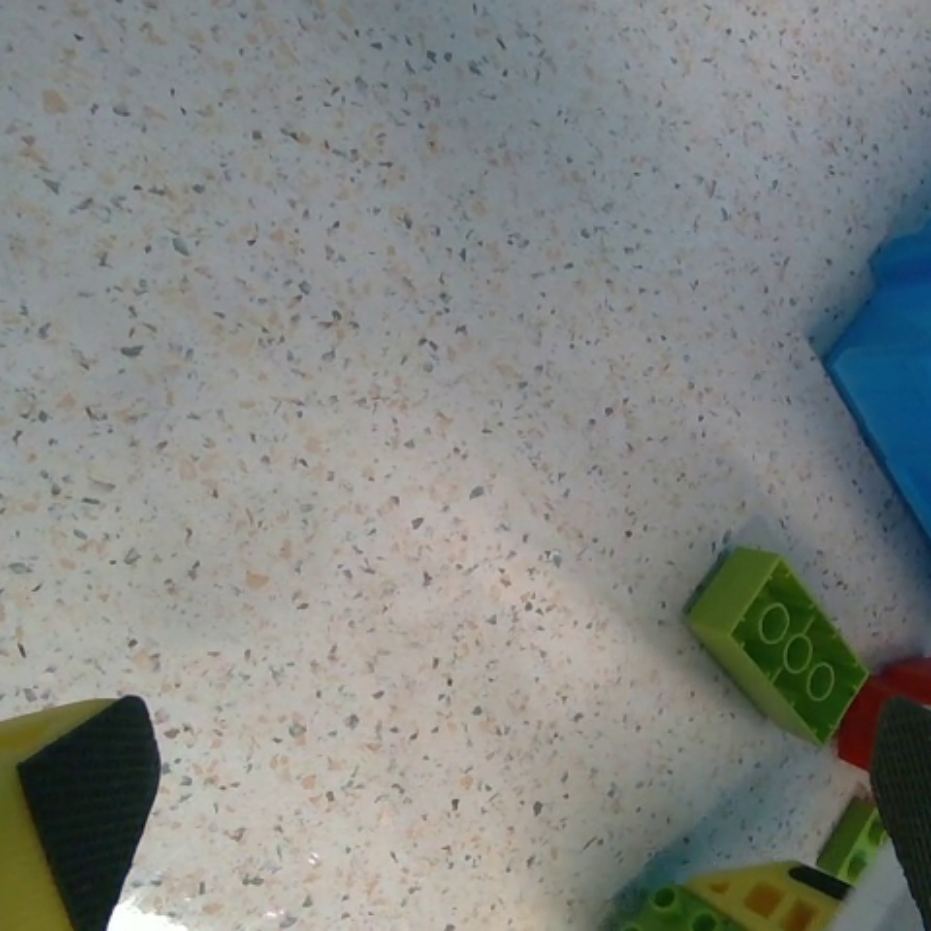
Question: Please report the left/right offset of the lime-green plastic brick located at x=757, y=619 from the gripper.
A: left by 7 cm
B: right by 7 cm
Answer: B

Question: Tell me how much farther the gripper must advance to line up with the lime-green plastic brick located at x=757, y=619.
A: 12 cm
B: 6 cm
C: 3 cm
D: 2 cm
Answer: A

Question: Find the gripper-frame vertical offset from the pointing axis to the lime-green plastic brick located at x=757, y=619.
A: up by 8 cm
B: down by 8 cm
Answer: B

